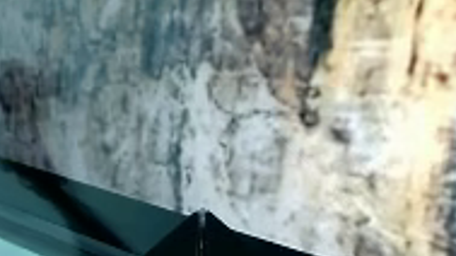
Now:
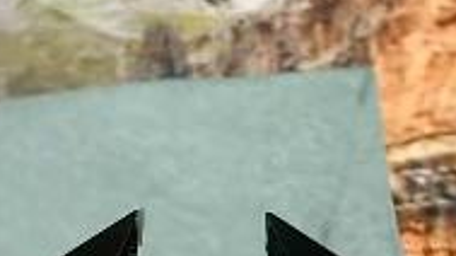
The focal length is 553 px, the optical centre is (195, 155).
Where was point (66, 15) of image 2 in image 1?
out of view
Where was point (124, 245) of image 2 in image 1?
on the gripper
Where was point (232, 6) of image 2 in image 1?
out of view
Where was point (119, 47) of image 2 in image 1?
out of view
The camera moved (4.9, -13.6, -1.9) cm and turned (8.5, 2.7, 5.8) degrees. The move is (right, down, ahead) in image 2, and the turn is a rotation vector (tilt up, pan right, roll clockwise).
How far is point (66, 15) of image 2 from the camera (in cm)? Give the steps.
Match in image 1: out of view, so can't triangulate
Depth by eye ≈ 53.1 cm
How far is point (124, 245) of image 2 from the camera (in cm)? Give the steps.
Match in image 1: it moves with the camera, so can't triangulate
Depth by eye ≈ 16.8 cm
